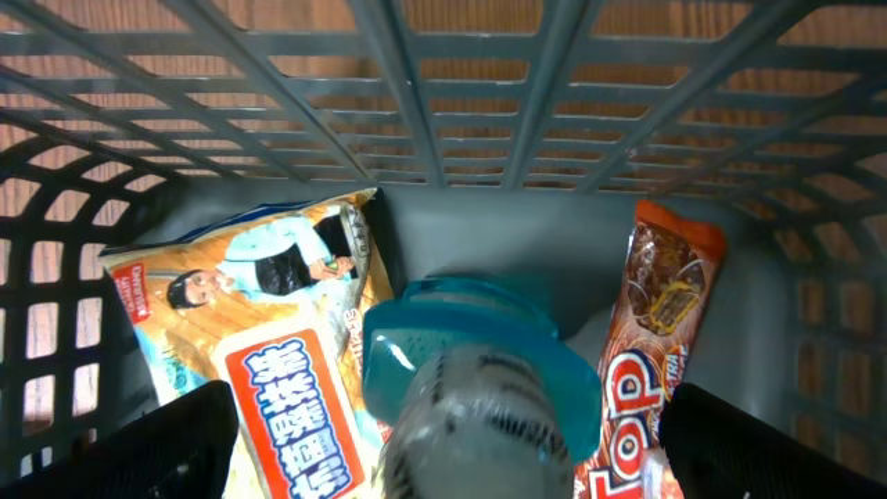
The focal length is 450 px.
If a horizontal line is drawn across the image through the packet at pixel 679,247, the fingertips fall below it.
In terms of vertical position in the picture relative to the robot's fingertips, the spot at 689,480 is further down.
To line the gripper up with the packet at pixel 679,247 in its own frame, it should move 11.7 cm to the right and 2.5 cm down.
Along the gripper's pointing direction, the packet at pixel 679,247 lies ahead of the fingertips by 13.1 cm.
